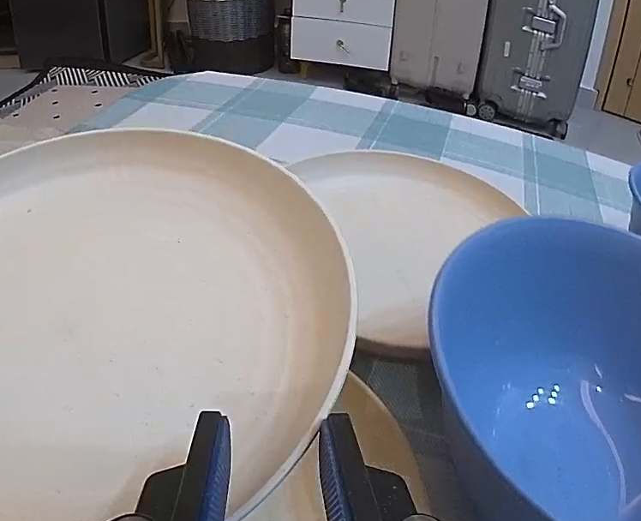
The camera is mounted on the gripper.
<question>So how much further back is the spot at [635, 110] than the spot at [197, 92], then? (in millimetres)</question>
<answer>about 1604 mm</answer>
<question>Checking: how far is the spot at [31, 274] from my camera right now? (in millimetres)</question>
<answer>about 189 mm</answer>
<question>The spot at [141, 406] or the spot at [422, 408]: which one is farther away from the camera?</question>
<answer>the spot at [422, 408]</answer>
